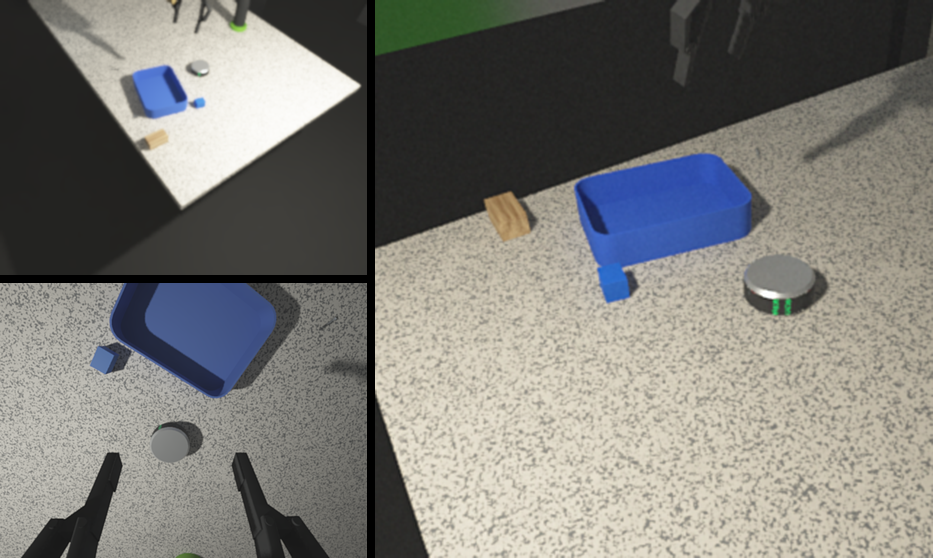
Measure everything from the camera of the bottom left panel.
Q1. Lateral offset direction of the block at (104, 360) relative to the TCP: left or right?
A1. Going by the photo, left.

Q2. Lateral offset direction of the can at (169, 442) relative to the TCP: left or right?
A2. Going by the photo, left.

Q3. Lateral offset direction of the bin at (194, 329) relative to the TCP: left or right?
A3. Going by the photo, right.

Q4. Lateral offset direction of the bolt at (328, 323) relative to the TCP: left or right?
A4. Going by the photo, right.

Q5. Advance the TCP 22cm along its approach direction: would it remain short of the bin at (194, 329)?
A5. yes

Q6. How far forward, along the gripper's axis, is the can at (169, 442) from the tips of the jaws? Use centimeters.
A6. The can at (169, 442): 17.7cm.

